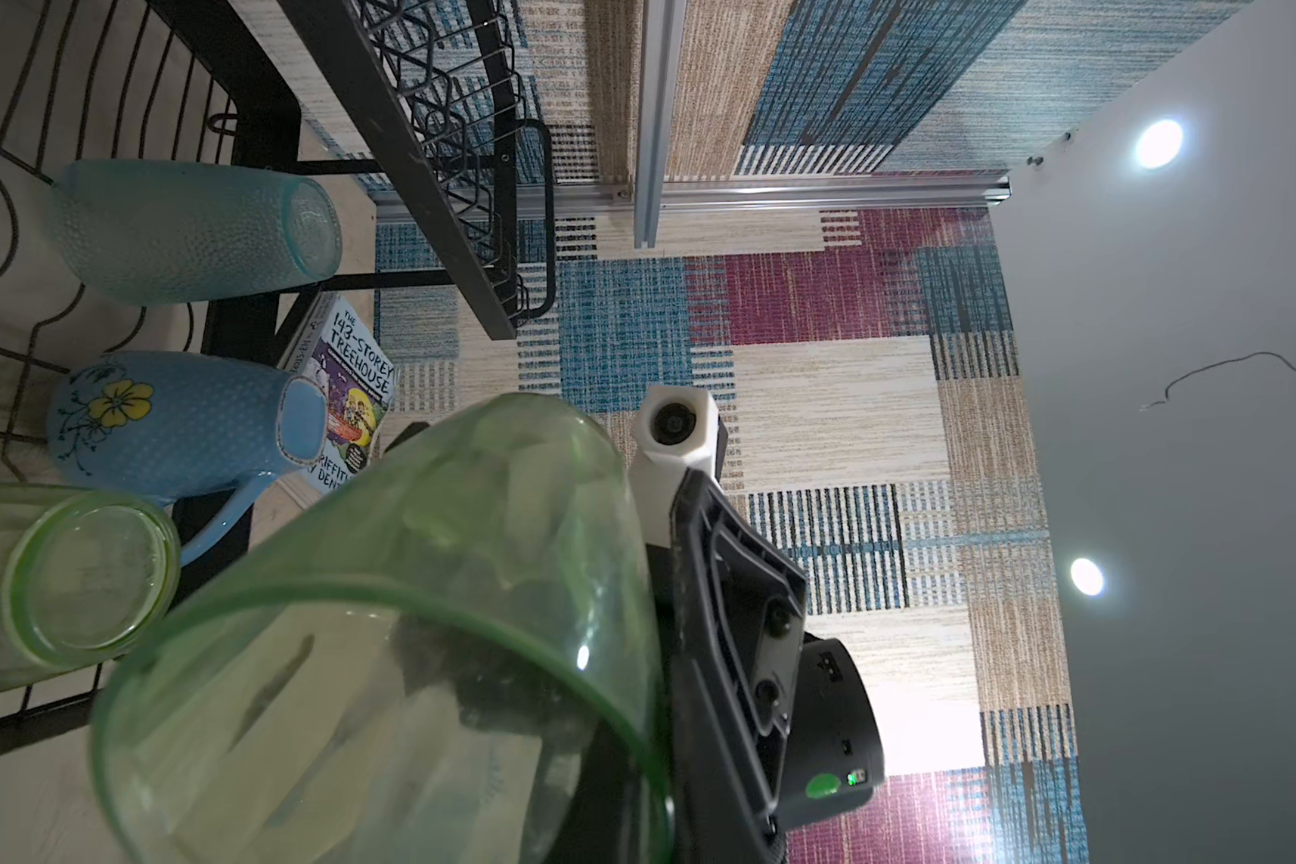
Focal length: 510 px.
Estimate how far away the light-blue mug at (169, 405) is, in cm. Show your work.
Physical size ≈ 10.5 cm
Endpoints: (124, 351), (251, 504)
Size in the image = √((251 - 124)² + (504 - 351)²) = 199 px
Depth = focal length × physical size / size in the image = 510 × 10.5 / 199 = 26.9 cm
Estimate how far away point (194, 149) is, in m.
0.382
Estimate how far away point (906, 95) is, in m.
0.595
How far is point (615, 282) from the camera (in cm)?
76.5
